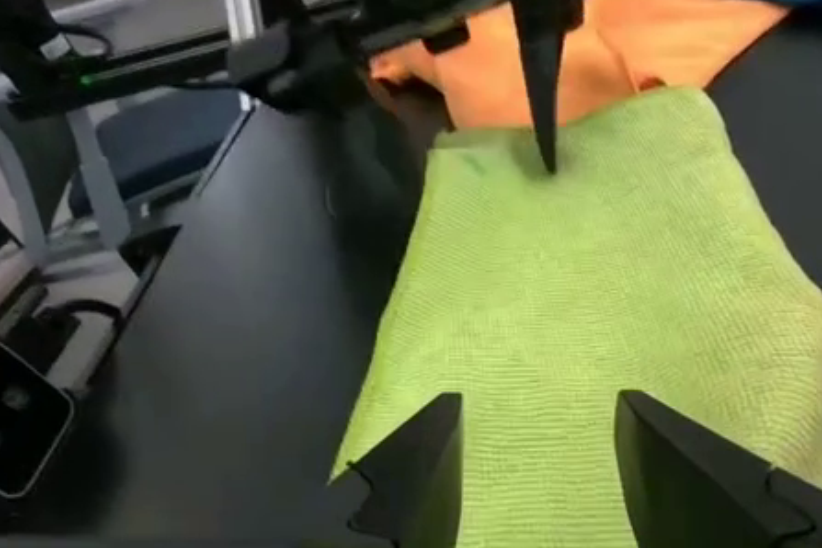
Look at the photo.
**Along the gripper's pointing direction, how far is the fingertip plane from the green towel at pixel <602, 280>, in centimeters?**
Close to 10.6 centimeters.

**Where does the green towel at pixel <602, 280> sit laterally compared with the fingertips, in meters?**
0.033 meters right, approximately.

